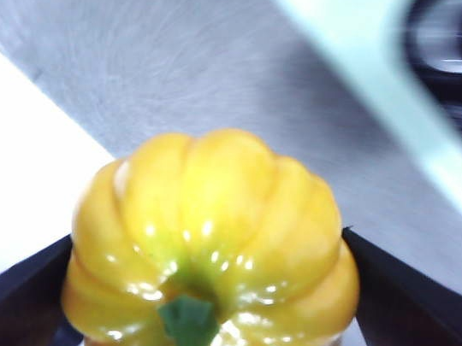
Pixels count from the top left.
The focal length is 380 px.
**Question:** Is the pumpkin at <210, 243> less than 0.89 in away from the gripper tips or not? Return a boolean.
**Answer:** False

